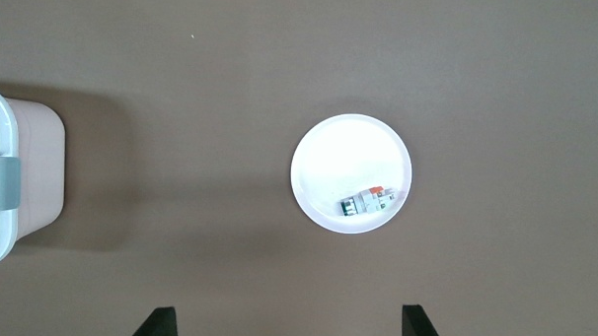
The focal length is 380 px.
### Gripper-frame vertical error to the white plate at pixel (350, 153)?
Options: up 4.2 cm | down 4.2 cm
up 4.2 cm

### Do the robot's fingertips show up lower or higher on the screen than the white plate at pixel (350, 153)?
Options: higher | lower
lower

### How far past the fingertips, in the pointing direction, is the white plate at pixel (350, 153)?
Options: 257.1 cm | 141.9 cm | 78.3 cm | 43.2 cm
43.2 cm

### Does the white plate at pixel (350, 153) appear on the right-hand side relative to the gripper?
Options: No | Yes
Yes

